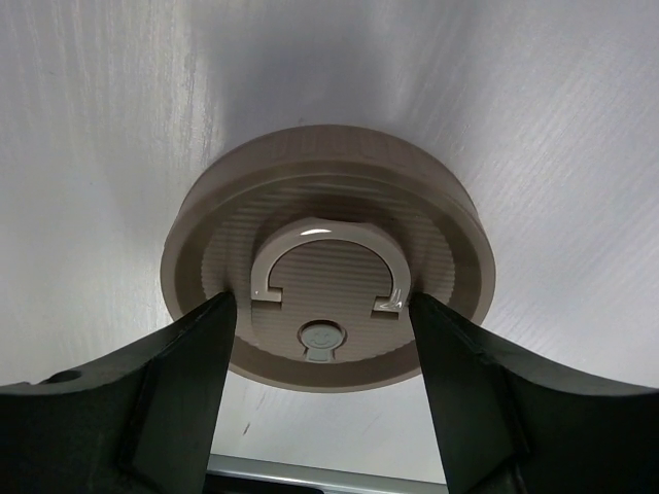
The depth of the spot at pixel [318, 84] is 110 millimetres.
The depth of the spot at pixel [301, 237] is 123 millimetres.
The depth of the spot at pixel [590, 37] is 102 millimetres.
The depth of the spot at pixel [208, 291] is 143 millimetres.
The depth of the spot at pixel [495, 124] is 117 millimetres.
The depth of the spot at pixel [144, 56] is 105 millimetres.
